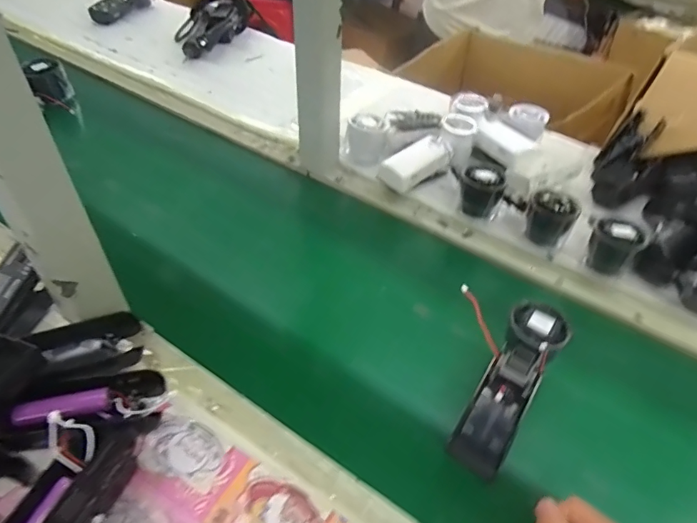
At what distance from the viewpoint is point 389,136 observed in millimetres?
648

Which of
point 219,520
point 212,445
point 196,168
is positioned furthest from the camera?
point 196,168

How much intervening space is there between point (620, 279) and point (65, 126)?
841mm

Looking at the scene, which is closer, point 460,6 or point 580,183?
point 580,183

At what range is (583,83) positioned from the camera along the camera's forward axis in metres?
1.032

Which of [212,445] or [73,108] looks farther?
[73,108]

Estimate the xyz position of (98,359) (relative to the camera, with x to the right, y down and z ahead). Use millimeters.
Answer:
(-202, 80, 395)

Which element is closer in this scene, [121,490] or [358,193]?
[121,490]

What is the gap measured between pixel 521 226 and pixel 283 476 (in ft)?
1.295

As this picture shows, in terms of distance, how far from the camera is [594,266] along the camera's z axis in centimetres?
51.8

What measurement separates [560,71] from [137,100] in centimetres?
88.9

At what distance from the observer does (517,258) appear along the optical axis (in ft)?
1.812

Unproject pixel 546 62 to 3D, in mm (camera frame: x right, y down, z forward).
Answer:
(461, -461, 1069)

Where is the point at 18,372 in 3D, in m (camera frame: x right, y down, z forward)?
(-0.247, 0.083, 0.369)

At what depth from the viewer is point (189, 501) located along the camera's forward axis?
1.125 feet

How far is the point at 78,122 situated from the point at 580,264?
31.01 inches

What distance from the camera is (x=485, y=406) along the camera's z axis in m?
0.409

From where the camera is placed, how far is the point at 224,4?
0.950m

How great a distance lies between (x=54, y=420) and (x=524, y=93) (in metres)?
1.136

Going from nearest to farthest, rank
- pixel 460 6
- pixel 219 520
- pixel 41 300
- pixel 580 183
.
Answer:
pixel 219 520 → pixel 41 300 → pixel 580 183 → pixel 460 6

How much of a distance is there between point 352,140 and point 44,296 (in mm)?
395

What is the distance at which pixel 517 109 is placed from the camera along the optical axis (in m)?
0.690

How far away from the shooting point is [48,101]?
0.753 m
